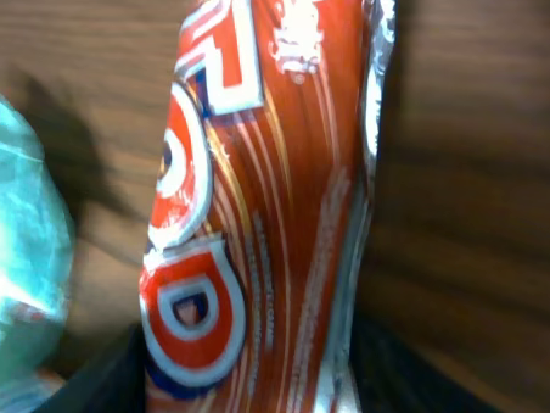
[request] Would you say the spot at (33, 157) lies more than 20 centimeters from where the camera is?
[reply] no
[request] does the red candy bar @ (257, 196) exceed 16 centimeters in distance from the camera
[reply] no
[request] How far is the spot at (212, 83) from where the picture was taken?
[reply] around 7.7 centimeters
